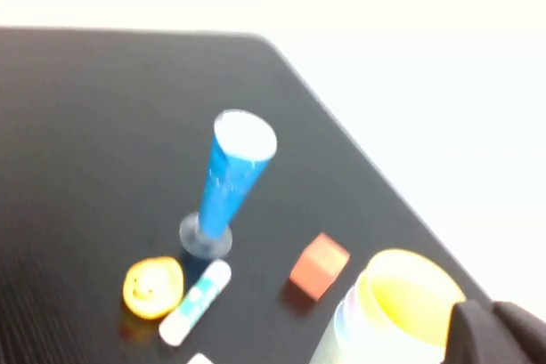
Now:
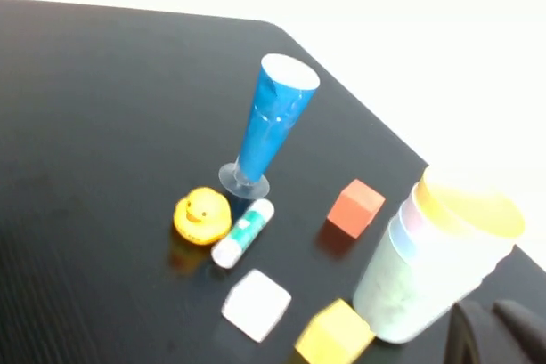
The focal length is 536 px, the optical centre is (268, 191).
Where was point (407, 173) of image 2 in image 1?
[383, 219]
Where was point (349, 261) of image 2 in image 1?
[307, 327]
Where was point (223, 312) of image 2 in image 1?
out of view
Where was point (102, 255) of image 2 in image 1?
[44, 337]
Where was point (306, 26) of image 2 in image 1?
[294, 44]
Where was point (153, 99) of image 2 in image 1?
[119, 144]
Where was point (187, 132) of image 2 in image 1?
[151, 182]
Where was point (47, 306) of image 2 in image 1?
out of view
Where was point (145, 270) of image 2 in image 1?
[86, 354]
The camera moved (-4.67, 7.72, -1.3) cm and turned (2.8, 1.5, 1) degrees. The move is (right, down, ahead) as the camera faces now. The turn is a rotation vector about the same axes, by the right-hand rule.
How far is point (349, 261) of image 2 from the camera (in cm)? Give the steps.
In image 1: (307, 327)
Lens distortion: small
Without the rotation = (307, 327) rotated by (-2.8, -1.5, -1) degrees = (296, 354)
Shift in y = 354 - 261 = 93 px
Pixels from centre = 354 - 191 = 163 px
Depth = (focal length * move down - pixels from centre * move ahead) / shift = (536 * 7.72 - 163 * (-1.3)) / 93 = (4137.92 - (-211.9)) / 93 = 4349.82 / 93 = 46.8 cm
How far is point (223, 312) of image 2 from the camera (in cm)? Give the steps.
In image 1: out of view, so can't triangulate
Depth ≈ 37.6 cm
